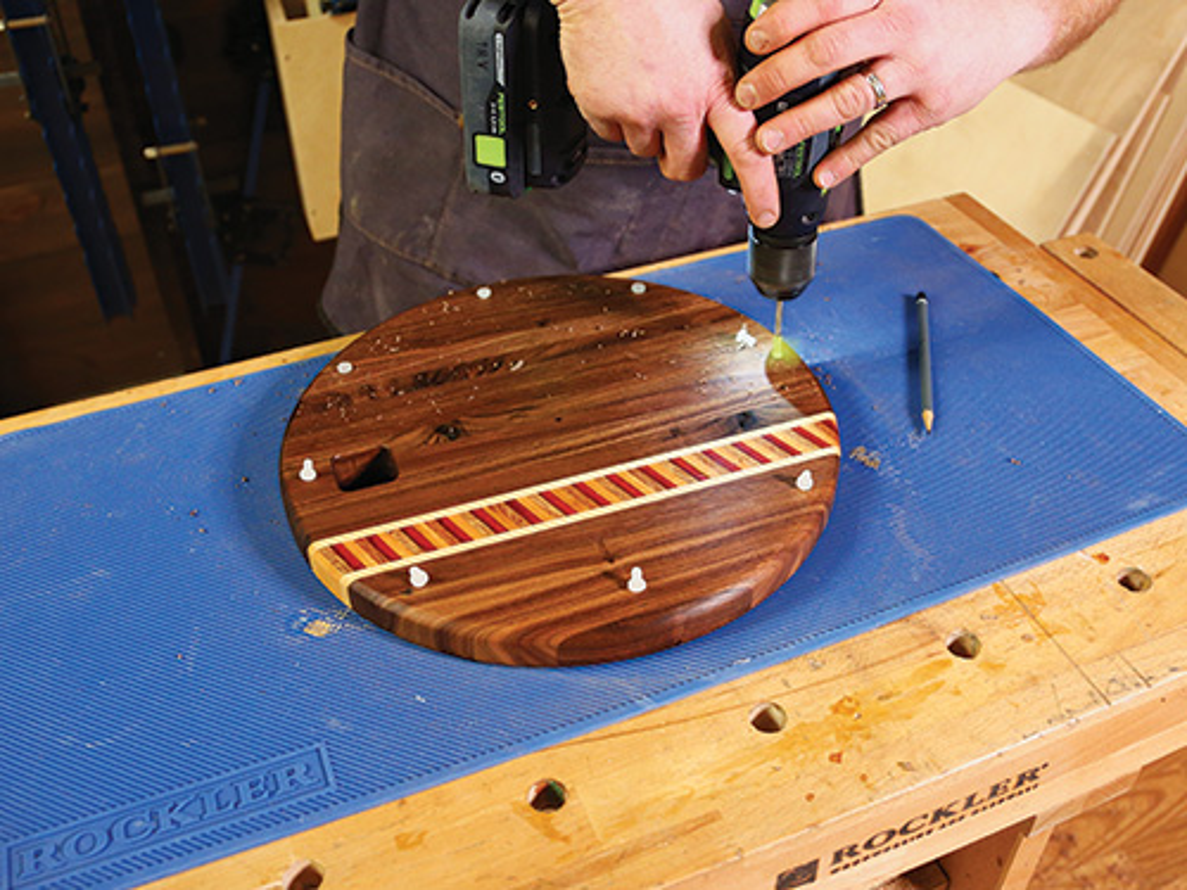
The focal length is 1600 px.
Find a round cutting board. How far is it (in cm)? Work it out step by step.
Position in the image: (561, 468)
Edges: (286, 482), (836, 454)
Size in pixels = sqrt((836 - 286)^2 + (482 - 454)^2) = 551 px
Actual size: about 37.5 cm
Distance from the camera = focal length * actual size / size in pixels = 1600 * 37.5 / 551 = 108.9 cm
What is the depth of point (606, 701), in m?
0.984
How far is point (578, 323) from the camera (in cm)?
122.3
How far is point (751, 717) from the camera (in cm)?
97.7
